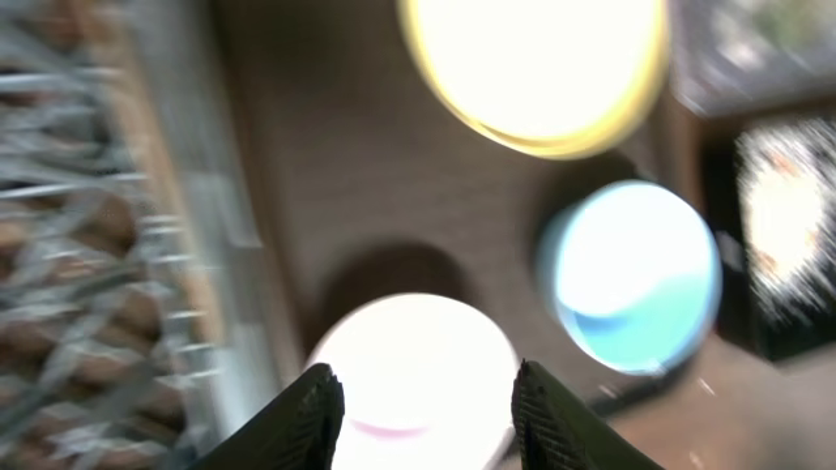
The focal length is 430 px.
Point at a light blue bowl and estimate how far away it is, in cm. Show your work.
Location: (628, 259)
Edges: (561, 322), (711, 235)
Span in pixels = √((711 - 561)² + (322 - 235)²) = 173 px
Real span ≈ 11.6 cm
Depth = focal length × real span / span in pixels = 430 × 11.6 / 173 = 28.8 cm
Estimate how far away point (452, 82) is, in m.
0.28
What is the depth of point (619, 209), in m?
0.30
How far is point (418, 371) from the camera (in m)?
0.28
